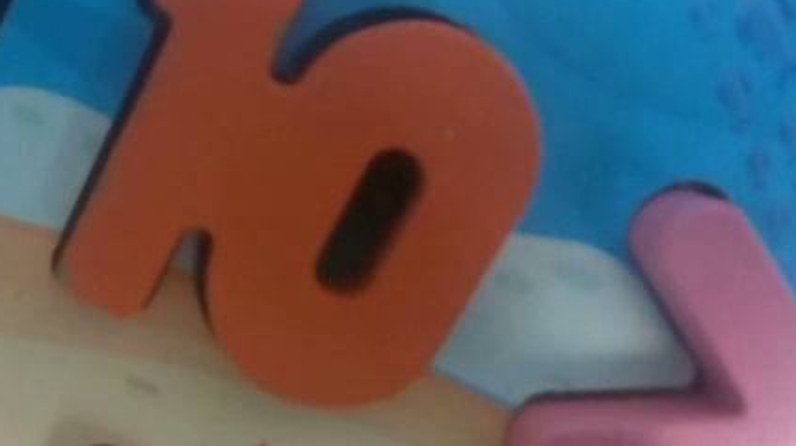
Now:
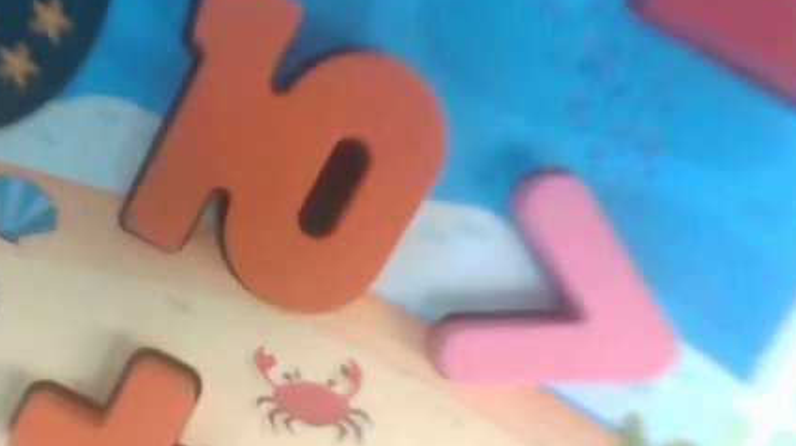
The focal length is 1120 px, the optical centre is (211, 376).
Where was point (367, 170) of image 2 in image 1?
[418, 195]
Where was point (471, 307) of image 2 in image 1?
[566, 385]
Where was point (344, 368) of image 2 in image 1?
out of view
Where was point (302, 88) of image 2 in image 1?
[319, 73]
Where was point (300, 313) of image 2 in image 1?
[319, 402]
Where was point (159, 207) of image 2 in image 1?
[109, 250]
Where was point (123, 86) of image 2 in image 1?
[53, 71]
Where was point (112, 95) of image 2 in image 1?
[37, 85]
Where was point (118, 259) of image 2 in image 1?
[53, 323]
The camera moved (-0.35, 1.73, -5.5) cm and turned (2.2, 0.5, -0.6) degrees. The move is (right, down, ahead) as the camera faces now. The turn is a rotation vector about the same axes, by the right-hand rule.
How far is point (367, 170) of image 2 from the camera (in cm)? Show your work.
Same point in image 1: (418, 195)
Lens distortion: small
Without the rotation = (418, 195) rotated by (-2.2, -0.5, 0.6) degrees = (408, 241)
Shift in y = 241 - 170 = 71 px
Pixels from centre = 241 - 376 = -135 px
Depth = (focal length * move down - pixels from centre * move ahead) / shift = (1120 * 1.73 - (-135) * (-5.5)) / 71 = (1937.6 - 742.5) / 71 = 1195.1 / 71 = 16.8 cm
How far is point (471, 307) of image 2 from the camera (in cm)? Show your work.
Same point in image 1: (566, 385)
Lens distortion: small
Without the rotation = (566, 385) rotated by (-2.2, -0.5, 0.6) degrees = (555, 432)
Shift in y = 432 - 307 = 125 px
Pixels from centre = 432 - 376 = 56 px
Depth = (focal length * move down - pixels from centre * move ahead) / shift = (1120 * 1.73 - 56 * (-5.5)) / 125 = (1937.6 - (-308)) / 125 = 2245.6 / 125 = 18.0 cm
